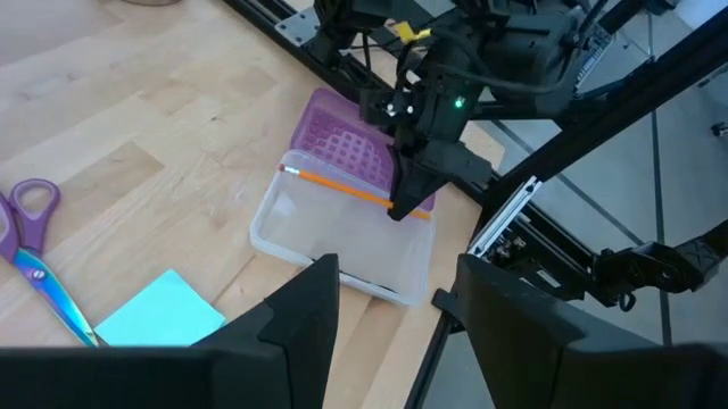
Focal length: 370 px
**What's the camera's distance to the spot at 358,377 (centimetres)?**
39.4 centimetres

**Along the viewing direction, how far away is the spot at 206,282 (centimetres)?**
37.2 centimetres

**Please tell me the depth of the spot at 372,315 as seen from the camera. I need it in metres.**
0.436 metres

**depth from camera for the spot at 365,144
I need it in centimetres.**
55.0 centimetres

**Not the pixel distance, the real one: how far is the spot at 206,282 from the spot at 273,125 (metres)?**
0.234 metres

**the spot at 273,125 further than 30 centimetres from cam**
Yes

